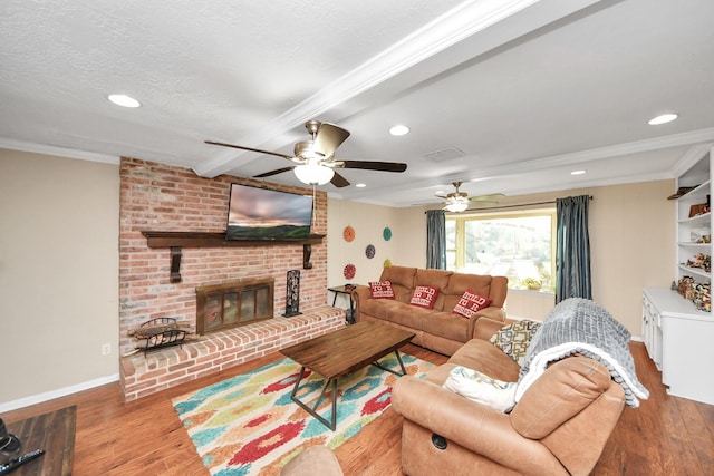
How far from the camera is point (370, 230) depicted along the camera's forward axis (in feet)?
19.9

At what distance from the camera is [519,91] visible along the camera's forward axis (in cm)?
167

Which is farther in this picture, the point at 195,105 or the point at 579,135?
the point at 579,135

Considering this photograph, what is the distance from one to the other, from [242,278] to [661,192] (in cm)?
586

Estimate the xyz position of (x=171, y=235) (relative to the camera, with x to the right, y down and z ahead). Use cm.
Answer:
(-212, -3, 311)

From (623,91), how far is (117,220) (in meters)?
4.41

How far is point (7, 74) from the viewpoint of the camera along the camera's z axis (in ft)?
4.85

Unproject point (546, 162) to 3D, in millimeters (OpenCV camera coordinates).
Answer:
(2032, -815, 2926)

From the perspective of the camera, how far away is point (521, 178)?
3840 mm

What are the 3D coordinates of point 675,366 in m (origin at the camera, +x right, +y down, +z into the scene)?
(2.91, 1.17, 2.49)

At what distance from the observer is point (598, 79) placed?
5.07 feet

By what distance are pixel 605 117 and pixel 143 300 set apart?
4.58 metres

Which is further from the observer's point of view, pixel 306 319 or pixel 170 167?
pixel 306 319

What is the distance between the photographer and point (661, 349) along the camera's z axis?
113 inches

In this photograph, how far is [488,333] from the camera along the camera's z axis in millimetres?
2885

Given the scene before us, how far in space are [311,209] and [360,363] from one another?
262cm

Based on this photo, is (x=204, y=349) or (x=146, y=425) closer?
(x=146, y=425)

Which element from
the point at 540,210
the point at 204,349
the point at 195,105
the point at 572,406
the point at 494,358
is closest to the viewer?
the point at 572,406

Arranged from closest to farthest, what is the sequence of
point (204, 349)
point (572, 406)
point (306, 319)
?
point (572, 406) < point (204, 349) < point (306, 319)

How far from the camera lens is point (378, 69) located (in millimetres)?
1383

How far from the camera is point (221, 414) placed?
2232 mm

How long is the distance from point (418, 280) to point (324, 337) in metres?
1.99

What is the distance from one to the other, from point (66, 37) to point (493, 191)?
5.17m
